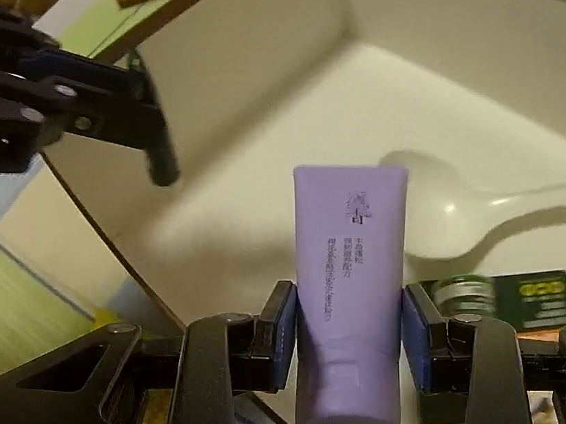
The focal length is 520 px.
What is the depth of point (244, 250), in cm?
30.9
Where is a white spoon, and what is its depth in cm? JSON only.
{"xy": [451, 216], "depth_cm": 29.0}
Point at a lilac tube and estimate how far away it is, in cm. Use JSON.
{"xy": [348, 210], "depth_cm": 13.3}
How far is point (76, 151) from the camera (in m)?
0.258
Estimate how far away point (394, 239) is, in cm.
13.2
